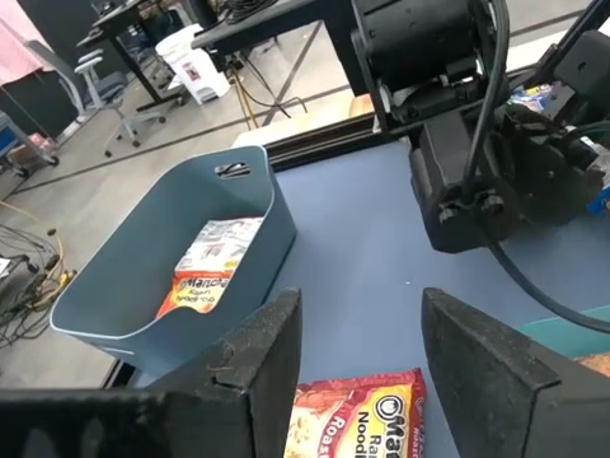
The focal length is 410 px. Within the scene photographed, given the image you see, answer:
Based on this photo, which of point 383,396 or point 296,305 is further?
point 383,396

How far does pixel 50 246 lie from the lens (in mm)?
3099

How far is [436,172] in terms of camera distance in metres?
0.237

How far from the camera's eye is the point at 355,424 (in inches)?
11.80

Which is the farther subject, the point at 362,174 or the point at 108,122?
the point at 108,122

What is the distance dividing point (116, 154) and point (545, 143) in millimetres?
4320

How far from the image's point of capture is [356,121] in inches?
26.20

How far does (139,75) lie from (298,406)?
4.355 m

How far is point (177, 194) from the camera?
59.2 centimetres

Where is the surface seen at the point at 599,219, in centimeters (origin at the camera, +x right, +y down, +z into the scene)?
(27.0, -0.9, 36.2)

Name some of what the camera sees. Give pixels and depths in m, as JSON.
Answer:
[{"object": "orange packet", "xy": [360, 414], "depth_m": 0.305}]

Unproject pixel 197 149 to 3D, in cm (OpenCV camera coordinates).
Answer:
(-82.7, -61.4, 323.3)

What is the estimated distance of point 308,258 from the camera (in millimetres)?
505

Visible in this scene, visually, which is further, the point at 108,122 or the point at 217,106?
the point at 108,122

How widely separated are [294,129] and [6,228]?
368.6cm

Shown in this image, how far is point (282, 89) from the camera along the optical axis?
3255 millimetres

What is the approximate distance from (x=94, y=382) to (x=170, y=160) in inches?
74.50

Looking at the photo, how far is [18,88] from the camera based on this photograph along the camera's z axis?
15.458 ft
